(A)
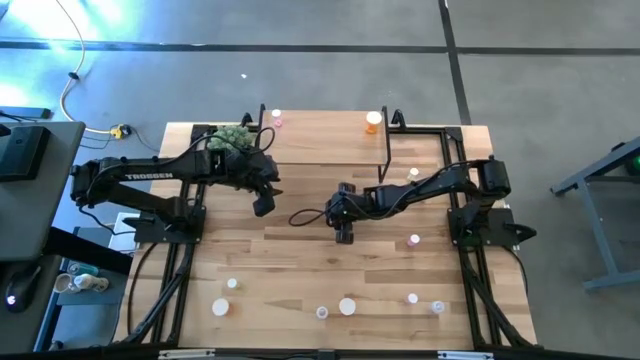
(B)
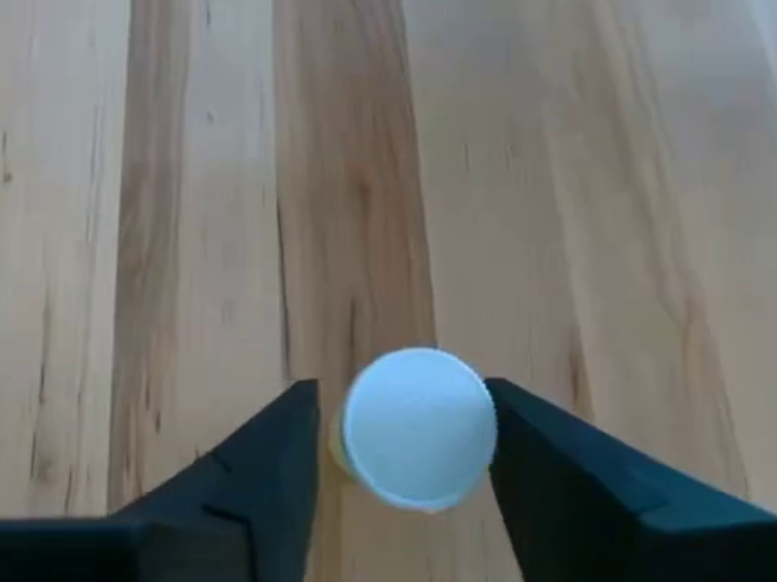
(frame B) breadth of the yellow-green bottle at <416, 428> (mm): 26
